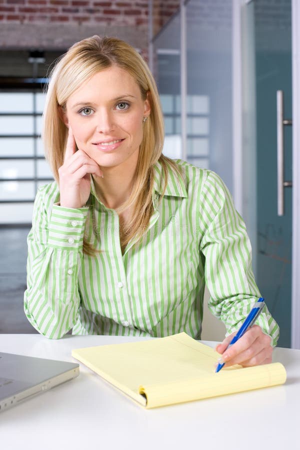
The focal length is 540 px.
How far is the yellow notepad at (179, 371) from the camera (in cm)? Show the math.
Edge pixels: (72, 351), (285, 381)
Actual span ≈ 35.7 cm
Apparent span = sqrt((285 - 72)^2 + (381 - 351)^2) = 215 px
Depth = focal length * actual span / apparent span = 540 * 35.7 / 215 = 89.7 cm
